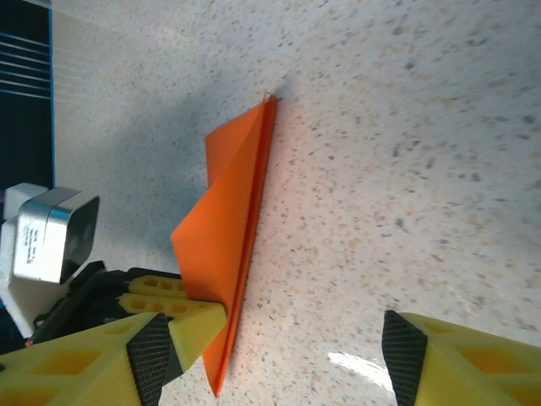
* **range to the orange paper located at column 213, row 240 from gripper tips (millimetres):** 106
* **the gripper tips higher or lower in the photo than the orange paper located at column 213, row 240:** lower
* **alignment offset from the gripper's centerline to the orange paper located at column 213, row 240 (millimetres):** left by 36, down by 30
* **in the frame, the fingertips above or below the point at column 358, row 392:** above
